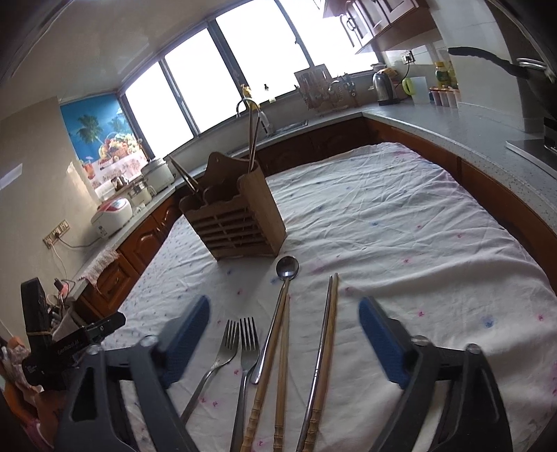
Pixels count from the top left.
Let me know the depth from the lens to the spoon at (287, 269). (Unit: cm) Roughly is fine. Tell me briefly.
30 cm.
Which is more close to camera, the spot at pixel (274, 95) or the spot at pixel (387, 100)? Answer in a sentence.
The closer one is the spot at pixel (387, 100).
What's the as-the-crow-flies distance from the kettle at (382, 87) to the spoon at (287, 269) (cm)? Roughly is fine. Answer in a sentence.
It's about 132 cm.
